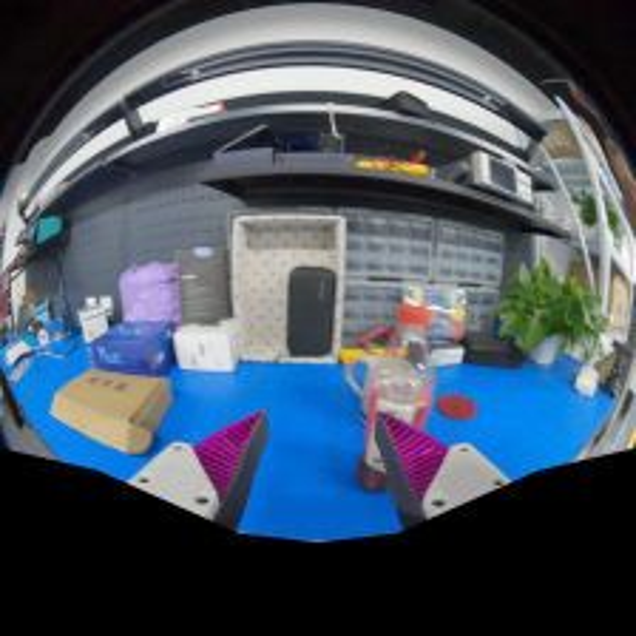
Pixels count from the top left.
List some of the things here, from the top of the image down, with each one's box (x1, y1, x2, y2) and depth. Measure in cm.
- beige fabric storage bin: [230, 213, 346, 363], 59.6 cm
- dark gray box: [176, 247, 233, 324], 56.5 cm
- purple plastic bag: [119, 261, 182, 327], 54.9 cm
- black case: [287, 267, 335, 355], 56.9 cm
- plastic bottle: [355, 304, 434, 491], 20.6 cm
- blue box: [88, 321, 176, 375], 41.2 cm
- white box: [173, 324, 238, 372], 52.3 cm
- black case: [463, 332, 525, 369], 54.5 cm
- white box: [432, 344, 466, 366], 57.5 cm
- red round coaster: [437, 395, 477, 420], 40.8 cm

